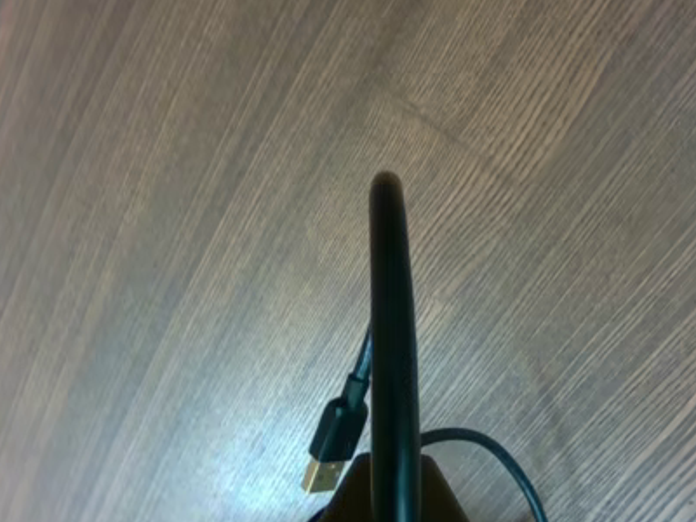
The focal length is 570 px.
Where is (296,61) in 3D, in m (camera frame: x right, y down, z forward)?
(-0.028, -0.114, 0.330)

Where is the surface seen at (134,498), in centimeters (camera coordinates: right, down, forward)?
(-15.2, 17.1, 41.5)

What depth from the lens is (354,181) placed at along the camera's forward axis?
32.0 cm

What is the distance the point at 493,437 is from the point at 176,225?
9.32 inches

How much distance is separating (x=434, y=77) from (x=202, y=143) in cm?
15.3

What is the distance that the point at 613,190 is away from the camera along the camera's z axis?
10.31 inches

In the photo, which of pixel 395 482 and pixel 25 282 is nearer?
pixel 395 482

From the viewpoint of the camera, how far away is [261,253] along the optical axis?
0.351m

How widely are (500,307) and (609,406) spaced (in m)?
0.073

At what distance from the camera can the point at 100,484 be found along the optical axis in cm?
42.9

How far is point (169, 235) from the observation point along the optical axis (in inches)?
14.96

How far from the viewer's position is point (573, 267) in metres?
0.273

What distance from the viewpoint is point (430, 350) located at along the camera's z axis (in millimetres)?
309

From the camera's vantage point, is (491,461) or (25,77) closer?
(491,461)

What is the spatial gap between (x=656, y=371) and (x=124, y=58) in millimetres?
370

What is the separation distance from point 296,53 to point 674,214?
0.220m

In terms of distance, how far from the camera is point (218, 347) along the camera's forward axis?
371mm

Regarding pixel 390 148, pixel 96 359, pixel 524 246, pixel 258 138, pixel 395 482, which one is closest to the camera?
pixel 395 482

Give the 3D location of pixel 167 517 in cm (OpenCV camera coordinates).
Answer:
(-12.5, 18.0, 40.3)

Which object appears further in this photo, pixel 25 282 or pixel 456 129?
pixel 25 282

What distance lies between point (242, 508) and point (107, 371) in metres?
0.139

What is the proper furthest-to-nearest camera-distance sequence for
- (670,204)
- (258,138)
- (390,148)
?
1. (258,138)
2. (390,148)
3. (670,204)

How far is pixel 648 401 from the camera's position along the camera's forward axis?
262mm
